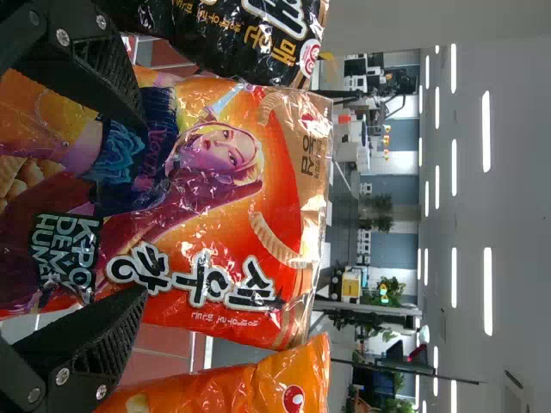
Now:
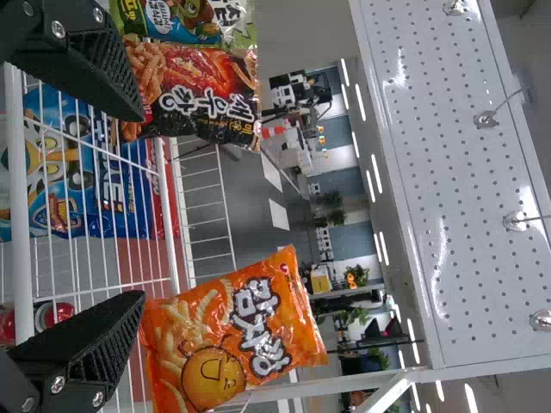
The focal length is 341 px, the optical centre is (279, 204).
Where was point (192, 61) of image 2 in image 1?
out of view
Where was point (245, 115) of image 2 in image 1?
[288, 23]
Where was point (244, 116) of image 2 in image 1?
[283, 24]
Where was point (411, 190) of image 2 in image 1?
out of view
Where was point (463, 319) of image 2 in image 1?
out of view
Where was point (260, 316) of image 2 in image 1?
out of view
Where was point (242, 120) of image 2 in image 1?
[277, 33]
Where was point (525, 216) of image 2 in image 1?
out of view
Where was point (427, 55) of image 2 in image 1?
out of view
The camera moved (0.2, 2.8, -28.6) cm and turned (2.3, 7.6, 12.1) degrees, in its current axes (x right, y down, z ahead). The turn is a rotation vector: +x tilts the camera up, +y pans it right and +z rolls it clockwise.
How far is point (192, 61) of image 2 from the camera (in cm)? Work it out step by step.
In image 1: out of view, so can't triangulate
Depth ≈ 49.7 cm
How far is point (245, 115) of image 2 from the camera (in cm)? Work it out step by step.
In image 1: (288, 23)
Lens distortion: small
Corrected for the turn = (288, 23) rotated by (-2.3, -7.6, -12.1) degrees = (207, 45)
Parallax in y = 45 − 115 = -70 px
Pixels from centre = 45 − 204 = -159 px
Depth = (focal length × move down − pixels from centre × move ahead) ÷ parallax = (341 × 2.8 − (-159) × (-28.6)) ÷ (-70) = (954.8 − 4547.4) ÷ (-70) = -3592.6 ÷ (-70) = 51.3 cm
